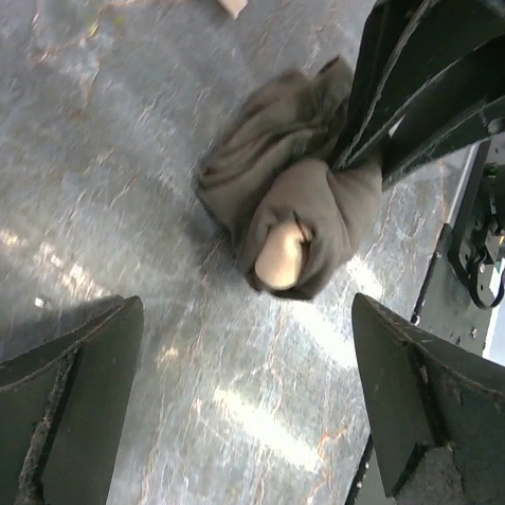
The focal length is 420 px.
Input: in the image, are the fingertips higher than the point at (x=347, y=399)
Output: yes
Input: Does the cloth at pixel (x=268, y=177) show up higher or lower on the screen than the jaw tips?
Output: higher
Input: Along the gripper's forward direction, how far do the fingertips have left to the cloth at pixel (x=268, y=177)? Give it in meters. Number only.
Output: 0.062
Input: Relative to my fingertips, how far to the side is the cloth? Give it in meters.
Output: right by 0.009
